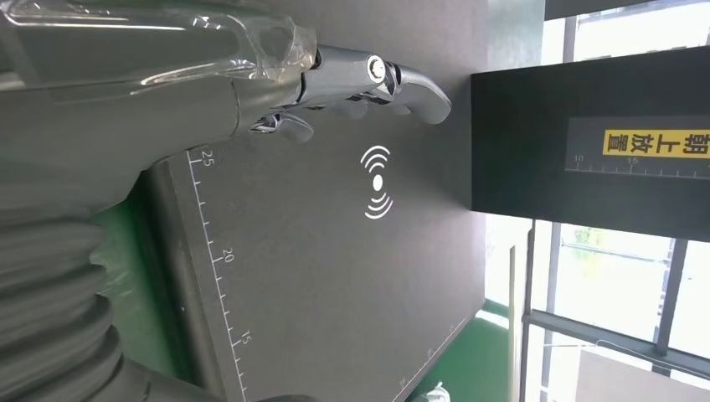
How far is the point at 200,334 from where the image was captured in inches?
7.20
